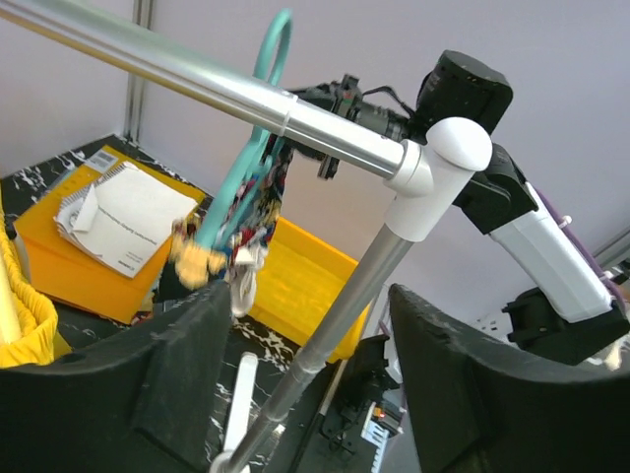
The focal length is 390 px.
How far is the spot at pixel x=369, y=257 from me, looking through this camera? Reply in plain English.
Answer:
From the lens, the spot at pixel x=369, y=257 is about 0.225 meters away.
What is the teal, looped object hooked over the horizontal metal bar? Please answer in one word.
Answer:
Hanger
Measure the spot at pixel x=369, y=257 to the point at pixel x=122, y=217, straight line. Reply in plain English.
Answer:
In the real scene, the spot at pixel x=369, y=257 and the point at pixel x=122, y=217 are separated by 0.675 meters, point to point.
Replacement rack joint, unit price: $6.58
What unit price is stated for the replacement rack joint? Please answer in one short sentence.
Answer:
The stated unit price is $6.58.
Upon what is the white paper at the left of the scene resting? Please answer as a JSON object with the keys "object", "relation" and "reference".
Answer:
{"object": "white paper", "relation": "on", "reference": "orange envelope or folder"}
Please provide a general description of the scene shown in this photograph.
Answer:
A metal rack with white plastic joints stands in the foreground, with a teal hanger and multicoloured material hanging from its bar. Behind it are a black and white robot arm, a yellow container, and papers on a dark, marbled surface. Two dark, blurred gripper fingers appear along the lower edge of the view.
Verify: the spot at pixel x=298, y=442 has smaller depth from the camera than the point at pixel x=122, y=217. True or false?
Answer:
true
